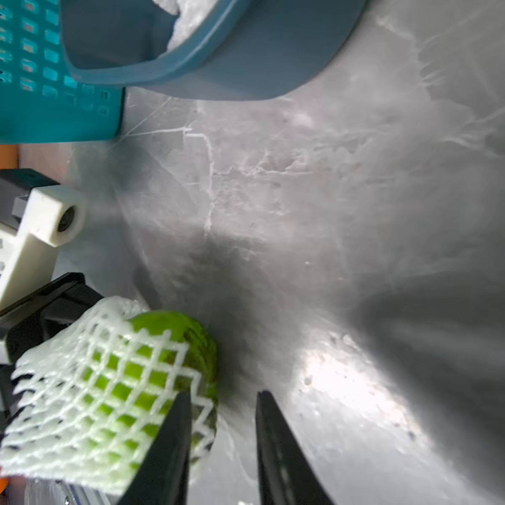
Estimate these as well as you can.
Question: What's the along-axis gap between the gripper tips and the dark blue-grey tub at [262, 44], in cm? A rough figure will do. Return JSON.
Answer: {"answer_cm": 4}

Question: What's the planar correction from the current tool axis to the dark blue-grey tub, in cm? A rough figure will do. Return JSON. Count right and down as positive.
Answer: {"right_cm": 1, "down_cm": -10}

